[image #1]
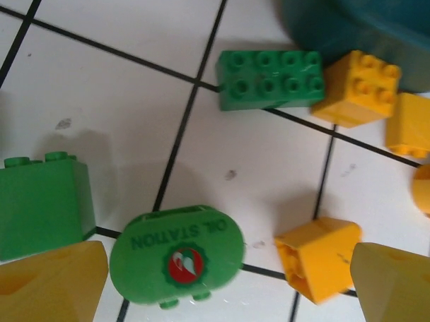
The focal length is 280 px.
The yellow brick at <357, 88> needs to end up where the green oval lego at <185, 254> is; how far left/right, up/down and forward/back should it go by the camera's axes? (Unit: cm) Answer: 9.2 cm to the left, 8.3 cm down, 2.6 cm back
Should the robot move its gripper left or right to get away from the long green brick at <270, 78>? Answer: left
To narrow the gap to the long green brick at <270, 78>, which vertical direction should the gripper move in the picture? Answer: up
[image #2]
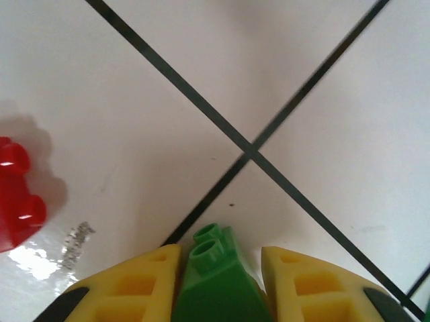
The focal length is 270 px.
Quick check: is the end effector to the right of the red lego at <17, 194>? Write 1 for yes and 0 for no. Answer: 1
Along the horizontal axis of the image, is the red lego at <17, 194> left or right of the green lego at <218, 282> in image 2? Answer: left
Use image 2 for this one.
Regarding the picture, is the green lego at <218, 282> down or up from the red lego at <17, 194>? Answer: down
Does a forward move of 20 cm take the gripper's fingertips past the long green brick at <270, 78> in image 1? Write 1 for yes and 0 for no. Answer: 1
